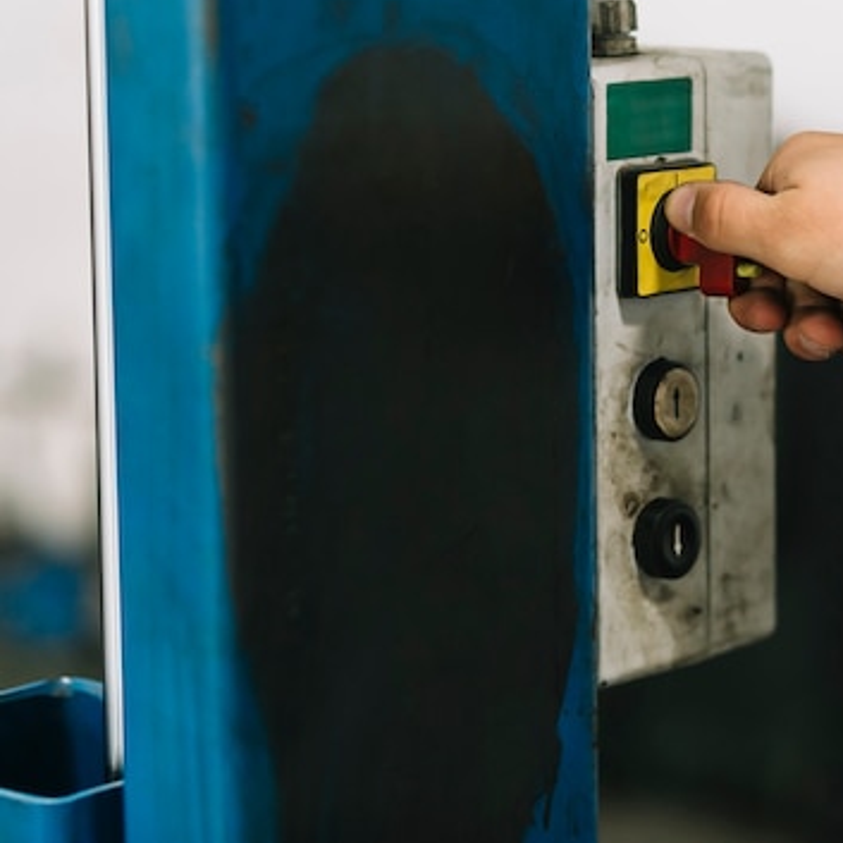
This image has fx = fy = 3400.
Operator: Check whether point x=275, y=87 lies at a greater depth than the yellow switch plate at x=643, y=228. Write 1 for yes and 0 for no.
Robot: 0
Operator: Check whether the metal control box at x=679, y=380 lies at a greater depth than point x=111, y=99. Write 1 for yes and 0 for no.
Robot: 1
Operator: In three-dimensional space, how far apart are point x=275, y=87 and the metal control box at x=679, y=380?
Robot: 33.1 centimeters
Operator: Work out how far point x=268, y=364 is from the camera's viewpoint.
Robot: 140.6 centimeters
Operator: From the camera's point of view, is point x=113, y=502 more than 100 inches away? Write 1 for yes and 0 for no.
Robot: 0
